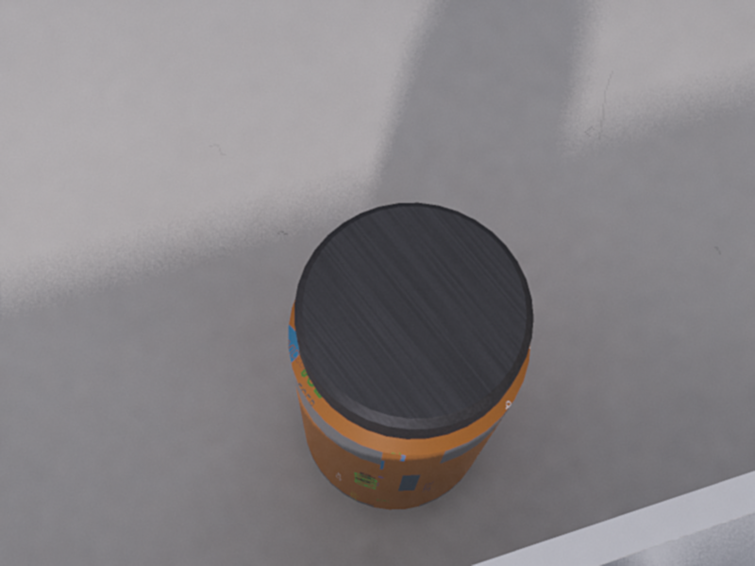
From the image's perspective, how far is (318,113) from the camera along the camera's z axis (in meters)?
0.384

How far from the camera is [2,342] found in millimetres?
348

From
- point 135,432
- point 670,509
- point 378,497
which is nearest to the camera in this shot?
point 670,509

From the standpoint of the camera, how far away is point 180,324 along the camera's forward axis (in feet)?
1.156

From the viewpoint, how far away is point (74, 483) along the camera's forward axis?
0.332 metres

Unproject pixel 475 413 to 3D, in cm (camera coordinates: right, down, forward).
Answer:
(2.2, 2.9, 22.2)

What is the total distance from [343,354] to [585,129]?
199mm

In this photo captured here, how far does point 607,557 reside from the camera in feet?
0.692

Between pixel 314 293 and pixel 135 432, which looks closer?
pixel 314 293

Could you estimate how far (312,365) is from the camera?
0.224m

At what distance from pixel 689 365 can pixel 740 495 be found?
0.461 ft

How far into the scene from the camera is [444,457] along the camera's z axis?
245 mm

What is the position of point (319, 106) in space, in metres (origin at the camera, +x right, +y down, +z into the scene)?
(-0.023, -0.069, 0.386)

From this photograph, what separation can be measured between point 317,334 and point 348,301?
1.1 centimetres

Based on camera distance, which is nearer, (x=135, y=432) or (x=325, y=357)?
(x=325, y=357)

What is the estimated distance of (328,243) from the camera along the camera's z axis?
0.767 ft

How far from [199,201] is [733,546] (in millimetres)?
224
